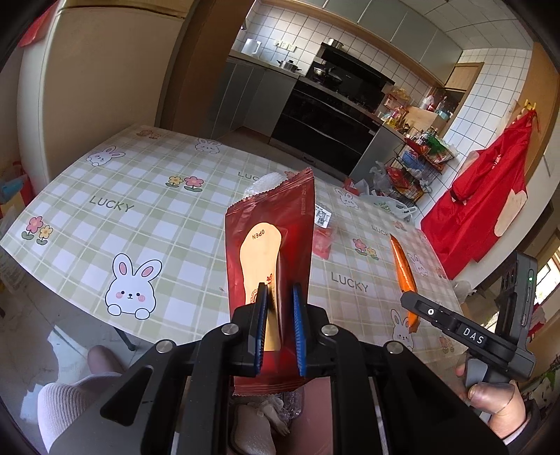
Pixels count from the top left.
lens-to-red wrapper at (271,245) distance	125 mm
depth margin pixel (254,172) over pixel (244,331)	465 mm
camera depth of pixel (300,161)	2075 mm
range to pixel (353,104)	1655 mm
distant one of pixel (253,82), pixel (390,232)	Pixel (253,82)
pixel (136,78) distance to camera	408 mm
